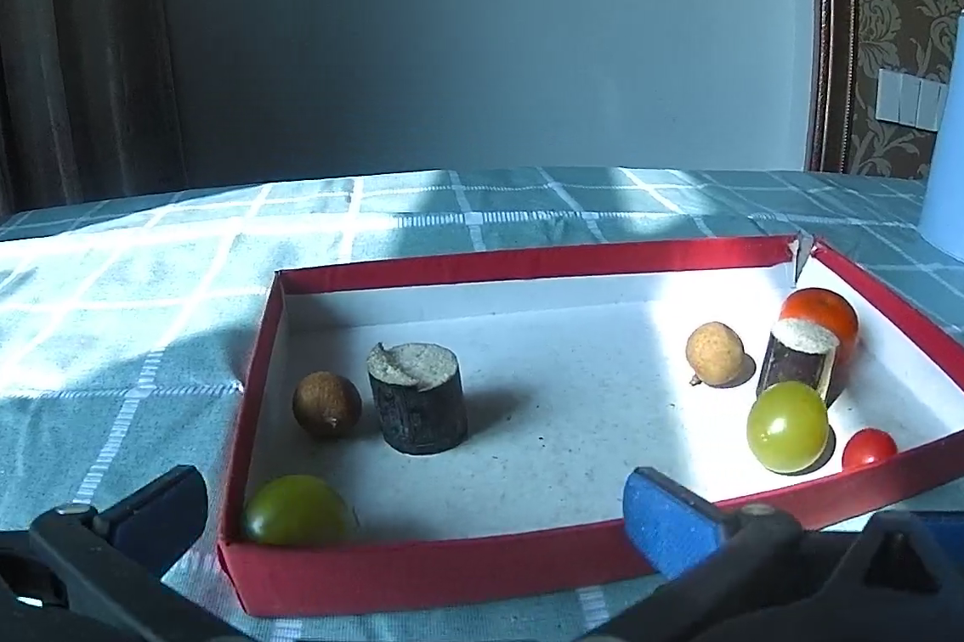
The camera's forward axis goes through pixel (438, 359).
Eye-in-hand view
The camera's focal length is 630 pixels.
[request] Taking the camera as the origin, where is the green grape? Express it as x, y, z in inches along x right, y down, z forward.
[reply] [-1.3, 2.1, 6.5]
